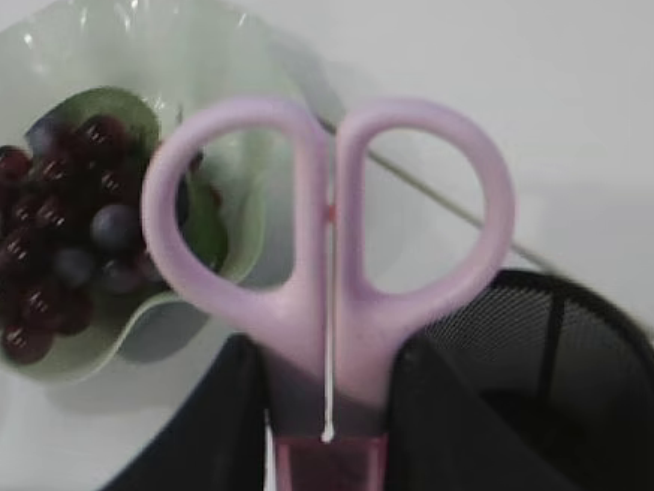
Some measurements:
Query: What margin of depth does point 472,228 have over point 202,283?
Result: Point 472,228 sits 23.1 centimeters further back.
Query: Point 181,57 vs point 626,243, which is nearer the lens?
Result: The closer one is point 626,243.
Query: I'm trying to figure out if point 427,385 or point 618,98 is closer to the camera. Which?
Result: That would be point 427,385.
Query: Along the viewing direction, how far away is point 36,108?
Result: 41.8 centimeters.
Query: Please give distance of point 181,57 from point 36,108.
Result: Straight line: 9.1 centimeters.
